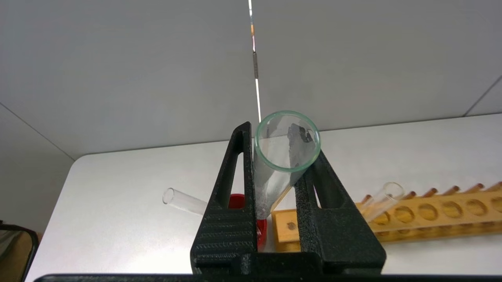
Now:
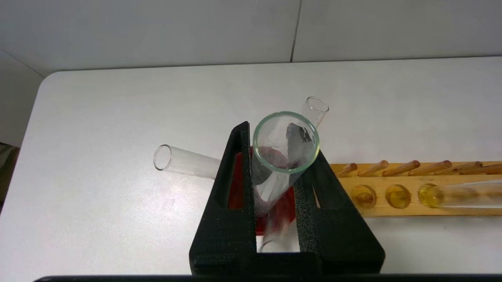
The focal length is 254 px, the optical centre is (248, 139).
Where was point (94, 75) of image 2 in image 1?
[114, 155]
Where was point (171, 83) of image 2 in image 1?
[173, 158]
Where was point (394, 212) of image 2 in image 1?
hidden
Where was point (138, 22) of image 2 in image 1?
[151, 117]
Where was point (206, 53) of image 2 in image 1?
[199, 135]
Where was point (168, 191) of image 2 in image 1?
[169, 241]
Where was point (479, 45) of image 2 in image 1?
[391, 117]
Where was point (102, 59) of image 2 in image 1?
[121, 143]
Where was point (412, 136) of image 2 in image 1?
[355, 184]
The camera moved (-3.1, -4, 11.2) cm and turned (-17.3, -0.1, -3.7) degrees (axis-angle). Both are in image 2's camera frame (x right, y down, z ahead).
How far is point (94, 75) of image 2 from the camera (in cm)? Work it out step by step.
Match in image 1: (114, 155)
Lens distortion: small
With the camera's turn undone = (114, 155) rotated by (17.3, 0.1, 3.7) degrees = (112, 68)
Disparity in x = 112 − 94 = 18 px
Pixels from centre = 112 − 248 = -136 px
Depth = (focal length × move right − pixels from centre × move ahead) ÷ disparity = (254 × (-3.1) − (-136) × 11.2) ÷ 18 = (-787.4 − (-1523.2)) ÷ 18 = 735.8 ÷ 18 = 40.9 cm
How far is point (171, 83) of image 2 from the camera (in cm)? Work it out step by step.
Match in image 1: (173, 158)
Lens distortion: small
With the camera's turn undone = (173, 158) rotated by (17.3, 0.1, 3.7) degrees = (173, 75)
Disparity in y = 75 − 83 = -8 px, too small to triangulate
Depth ≈ 38.6 cm
